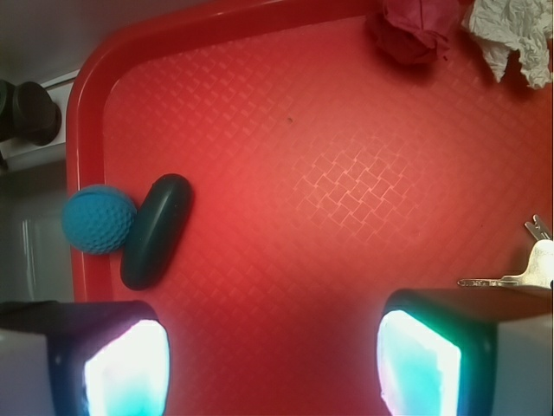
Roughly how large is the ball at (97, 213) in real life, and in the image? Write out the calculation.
Real size ≈ 4.1 cm
Edge pixels: (83, 251), (109, 186)
Apparent size = √((109 − 83)² + (251 − 186)²) = 70 px
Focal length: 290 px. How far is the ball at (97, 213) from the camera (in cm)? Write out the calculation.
Distance from the camera = focal length × real size ÷ apparent size = 290 × 4.1 ÷ 70 = 17.0 cm
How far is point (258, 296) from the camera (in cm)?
16.9
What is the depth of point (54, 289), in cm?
20.2
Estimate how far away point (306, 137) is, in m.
0.167
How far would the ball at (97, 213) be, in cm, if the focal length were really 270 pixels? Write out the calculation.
Distance from the camera = focal length × real size ÷ apparent size = 270 × 4.1 ÷ 70 = 15.8 cm
